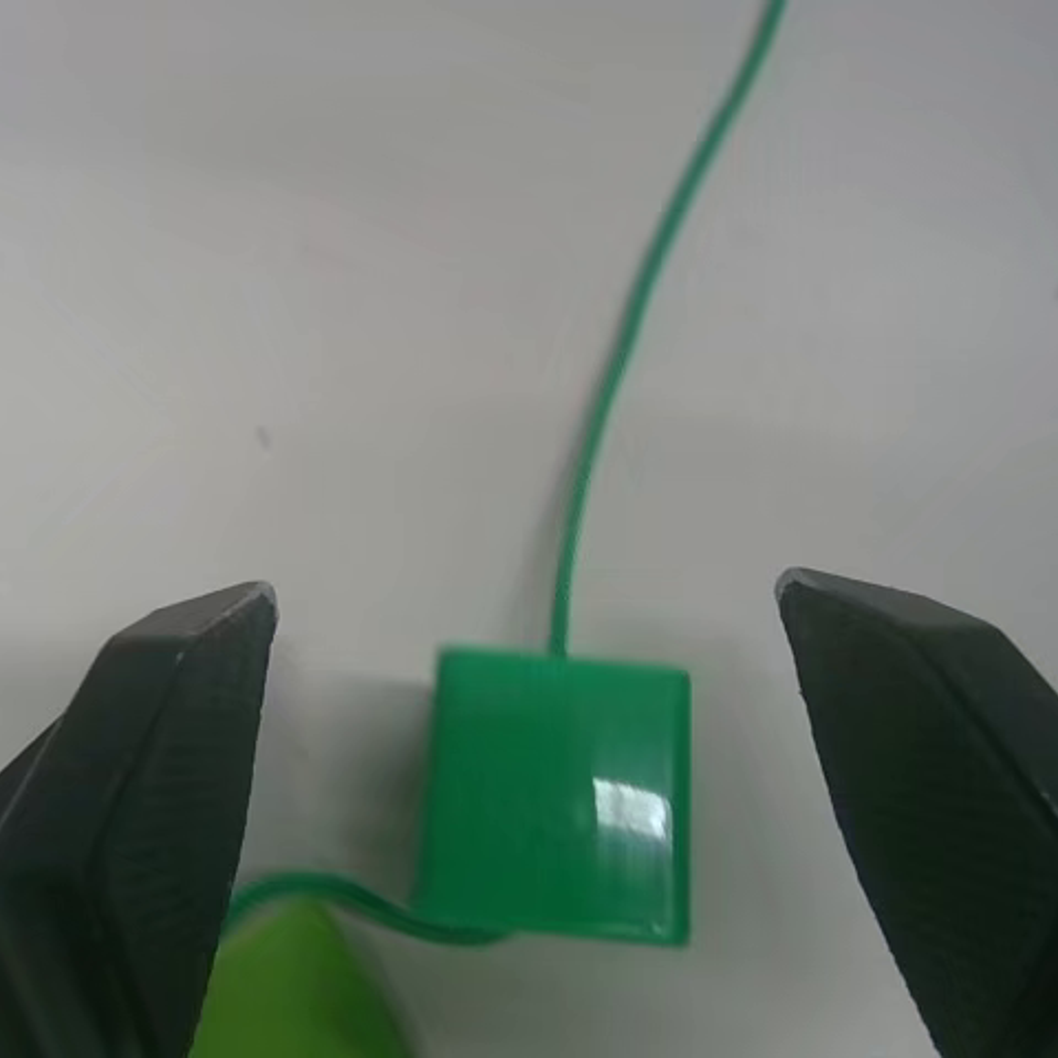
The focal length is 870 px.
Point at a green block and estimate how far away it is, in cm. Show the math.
Pixel: (560, 754)
Opposite edges: (550, 931), (576, 659)
Span in the image = sqrt((576 - 550)^2 + (931 - 659)^2) = 273 px
Physical span: about 2.7 cm
Depth = focal length * physical span / span in the image = 870 * 2.7 / 273 = 8.6 cm
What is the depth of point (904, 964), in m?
0.075
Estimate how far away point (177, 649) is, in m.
0.074
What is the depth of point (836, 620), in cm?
8.8
